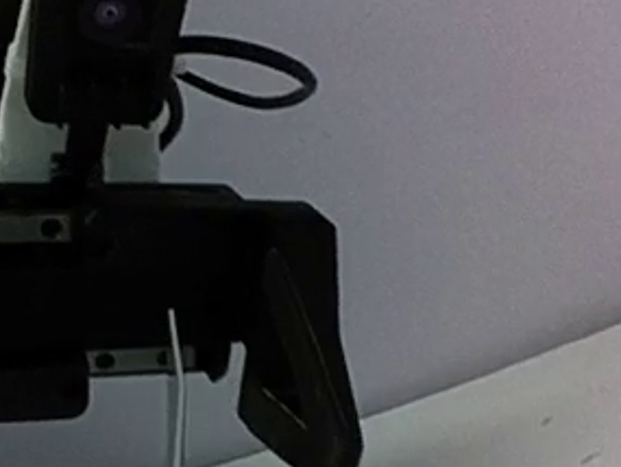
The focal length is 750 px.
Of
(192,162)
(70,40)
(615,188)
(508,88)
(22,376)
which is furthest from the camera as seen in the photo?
(615,188)

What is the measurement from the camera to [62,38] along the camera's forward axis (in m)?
0.169

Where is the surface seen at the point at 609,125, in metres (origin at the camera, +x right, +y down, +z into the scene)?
(0.296, -0.108, 0.702)

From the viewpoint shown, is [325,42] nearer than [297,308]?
No

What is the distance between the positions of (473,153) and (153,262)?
494 millimetres

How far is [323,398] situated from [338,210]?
467 millimetres

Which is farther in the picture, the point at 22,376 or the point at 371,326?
the point at 371,326

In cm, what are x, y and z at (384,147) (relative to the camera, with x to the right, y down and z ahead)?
(6.3, -7.2, 63.2)

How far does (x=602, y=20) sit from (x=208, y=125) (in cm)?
38.8

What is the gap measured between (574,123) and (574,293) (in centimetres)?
17.8

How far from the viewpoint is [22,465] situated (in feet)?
2.021

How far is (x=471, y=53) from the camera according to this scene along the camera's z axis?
63.1 centimetres

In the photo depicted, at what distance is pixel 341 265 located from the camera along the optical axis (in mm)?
654

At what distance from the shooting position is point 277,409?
0.656ft

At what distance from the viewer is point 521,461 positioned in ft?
1.948

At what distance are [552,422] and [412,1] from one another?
375 millimetres

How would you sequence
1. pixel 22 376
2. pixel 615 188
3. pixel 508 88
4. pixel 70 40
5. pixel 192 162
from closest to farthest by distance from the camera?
pixel 70 40, pixel 22 376, pixel 192 162, pixel 508 88, pixel 615 188

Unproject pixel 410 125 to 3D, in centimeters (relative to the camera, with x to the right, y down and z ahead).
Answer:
(8.6, -9.1, 63.3)

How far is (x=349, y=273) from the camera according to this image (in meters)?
0.660

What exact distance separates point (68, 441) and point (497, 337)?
0.428m

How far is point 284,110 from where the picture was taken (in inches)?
23.37

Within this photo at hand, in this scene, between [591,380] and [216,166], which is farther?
[591,380]

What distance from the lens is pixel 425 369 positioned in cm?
72.2
